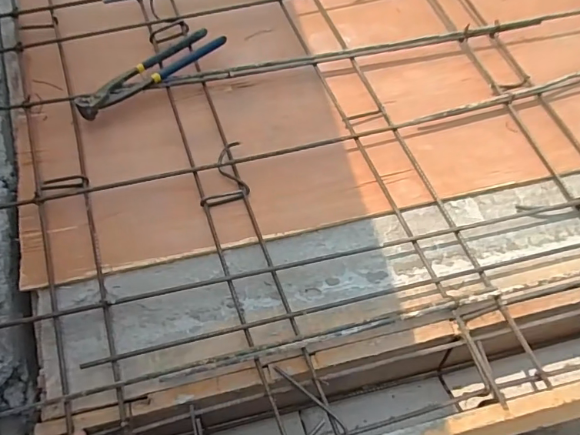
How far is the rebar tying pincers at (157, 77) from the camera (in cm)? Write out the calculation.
Edges: (82, 117), (224, 36)
Actual size ≈ 22.1 cm
Apparent size = √((224 - 82)² + (117 - 36)²) = 163 px
Focal length ≈ 460 px
Distance from the camera = focal length · actual size / apparent size = 460 · 22.1 / 163 = 62.4 cm
